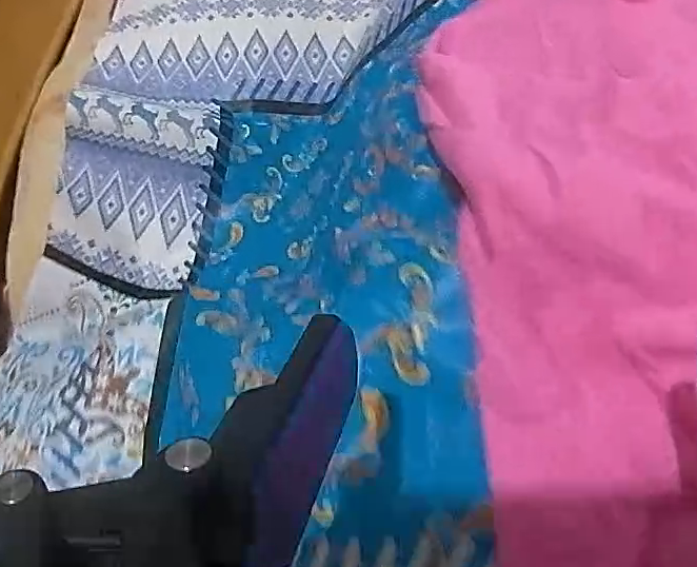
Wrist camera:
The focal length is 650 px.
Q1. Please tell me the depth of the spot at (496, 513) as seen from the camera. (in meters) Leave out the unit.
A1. 0.145

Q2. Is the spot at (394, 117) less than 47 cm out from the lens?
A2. Yep.

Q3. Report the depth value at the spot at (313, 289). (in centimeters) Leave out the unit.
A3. 23.5

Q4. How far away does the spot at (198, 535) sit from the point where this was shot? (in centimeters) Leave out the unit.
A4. 7.6

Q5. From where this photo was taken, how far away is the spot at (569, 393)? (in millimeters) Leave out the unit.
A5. 140

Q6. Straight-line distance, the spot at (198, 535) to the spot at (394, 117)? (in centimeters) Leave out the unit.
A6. 20.4

